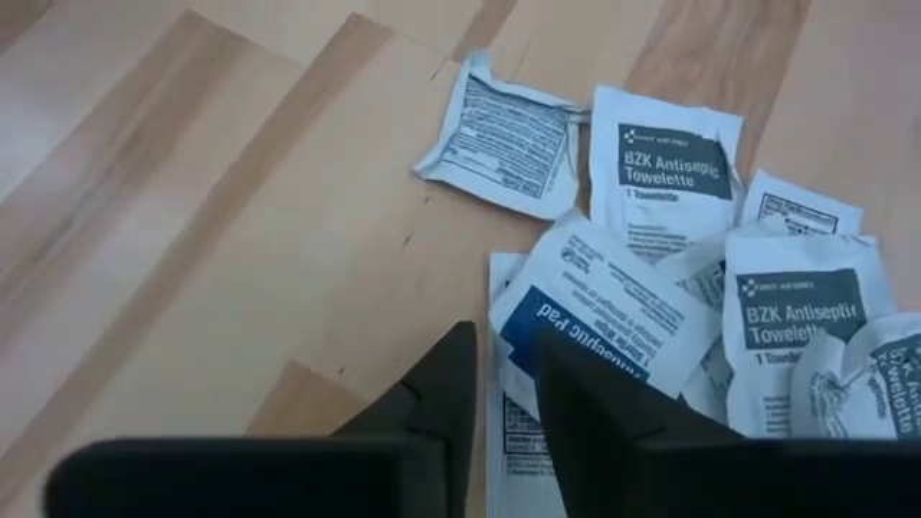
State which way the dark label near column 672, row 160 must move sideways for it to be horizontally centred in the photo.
Left
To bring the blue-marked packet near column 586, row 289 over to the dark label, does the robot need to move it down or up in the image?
Up
